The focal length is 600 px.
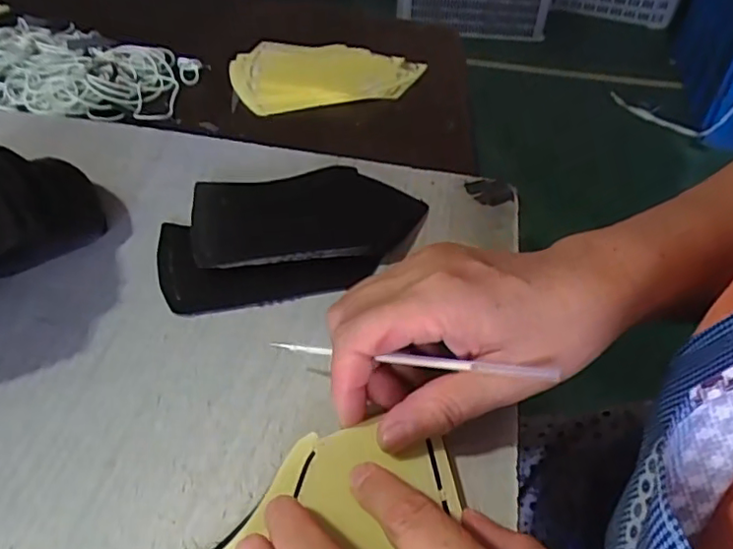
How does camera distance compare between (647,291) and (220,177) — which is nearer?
(647,291)

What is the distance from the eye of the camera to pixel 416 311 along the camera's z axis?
9.36 inches

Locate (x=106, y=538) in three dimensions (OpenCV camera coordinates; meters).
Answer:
(-0.102, 0.104, 0.236)

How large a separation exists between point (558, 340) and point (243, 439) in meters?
0.14

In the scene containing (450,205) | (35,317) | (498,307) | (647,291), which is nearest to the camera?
(498,307)

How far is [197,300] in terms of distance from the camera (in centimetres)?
32.2

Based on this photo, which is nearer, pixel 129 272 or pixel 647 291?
pixel 647 291

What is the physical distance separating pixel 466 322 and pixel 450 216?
0.16 m

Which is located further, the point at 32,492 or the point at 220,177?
the point at 220,177

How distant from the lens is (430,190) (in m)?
0.40

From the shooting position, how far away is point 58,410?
0.905 ft

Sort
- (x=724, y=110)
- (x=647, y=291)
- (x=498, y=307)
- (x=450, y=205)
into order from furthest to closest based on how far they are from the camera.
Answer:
(x=724, y=110) > (x=450, y=205) > (x=647, y=291) > (x=498, y=307)

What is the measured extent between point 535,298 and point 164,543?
17.6 centimetres

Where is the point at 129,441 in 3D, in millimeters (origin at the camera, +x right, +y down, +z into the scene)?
(-105, 74, 266)

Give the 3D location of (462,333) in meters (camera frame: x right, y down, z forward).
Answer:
(0.038, 0.023, 0.240)

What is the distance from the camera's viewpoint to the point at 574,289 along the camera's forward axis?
25.2cm

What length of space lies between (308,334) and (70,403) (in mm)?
115

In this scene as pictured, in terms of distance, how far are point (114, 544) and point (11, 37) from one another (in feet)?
1.61

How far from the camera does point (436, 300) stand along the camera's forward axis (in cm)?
23.8

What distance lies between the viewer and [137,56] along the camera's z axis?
0.54m

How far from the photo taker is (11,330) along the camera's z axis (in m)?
0.31

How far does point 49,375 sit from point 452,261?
20.0 cm

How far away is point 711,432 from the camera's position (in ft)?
0.65
